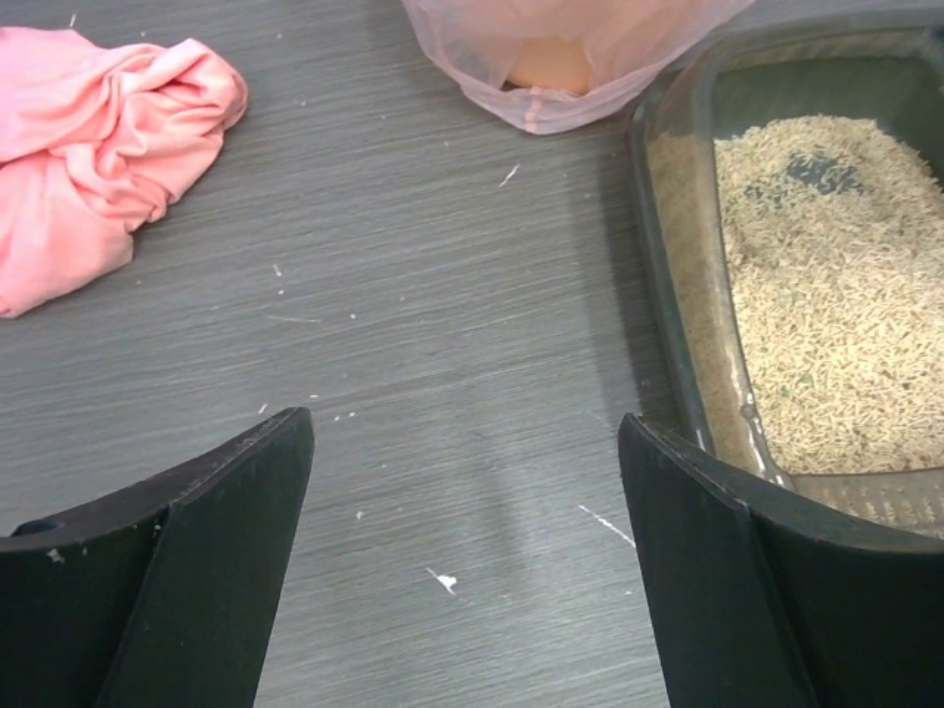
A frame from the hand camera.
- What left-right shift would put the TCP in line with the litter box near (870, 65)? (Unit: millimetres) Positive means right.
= +279
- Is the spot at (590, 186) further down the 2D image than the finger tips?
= no
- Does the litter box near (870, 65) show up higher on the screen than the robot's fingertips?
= yes
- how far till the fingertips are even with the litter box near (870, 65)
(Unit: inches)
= 13.0
